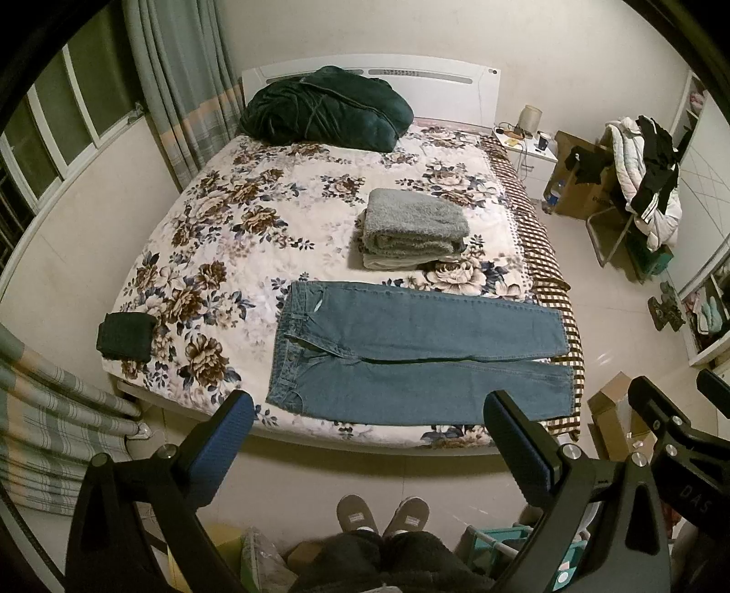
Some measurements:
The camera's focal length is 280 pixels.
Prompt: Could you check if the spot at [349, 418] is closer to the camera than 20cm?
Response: No.

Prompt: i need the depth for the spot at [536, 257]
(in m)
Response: Roughly 0.742m from the viewpoint.

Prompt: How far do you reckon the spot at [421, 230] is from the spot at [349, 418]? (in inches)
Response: It comes to 18.0in.

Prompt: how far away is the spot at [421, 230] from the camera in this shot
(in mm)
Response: About 634mm from the camera.

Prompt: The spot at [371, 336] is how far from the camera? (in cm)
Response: Maybe 63.5cm.

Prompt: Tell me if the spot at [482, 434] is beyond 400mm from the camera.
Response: Yes.

